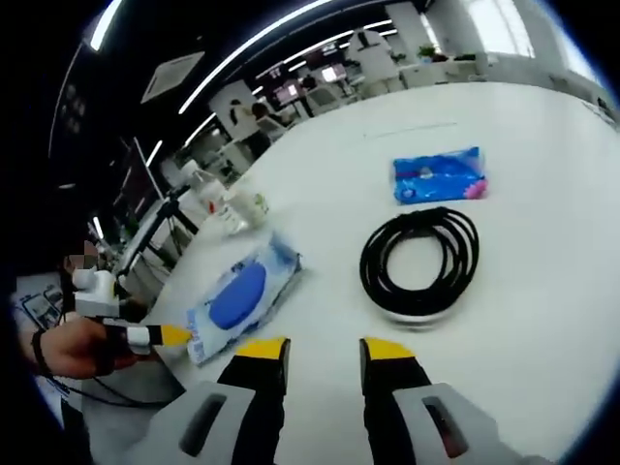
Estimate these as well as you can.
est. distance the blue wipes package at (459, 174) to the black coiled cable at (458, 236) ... 11.6 centimeters.
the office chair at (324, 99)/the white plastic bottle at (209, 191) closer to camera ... The white plastic bottle.
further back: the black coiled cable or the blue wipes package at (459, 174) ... The blue wipes package.
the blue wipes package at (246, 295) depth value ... 24.2 centimeters.
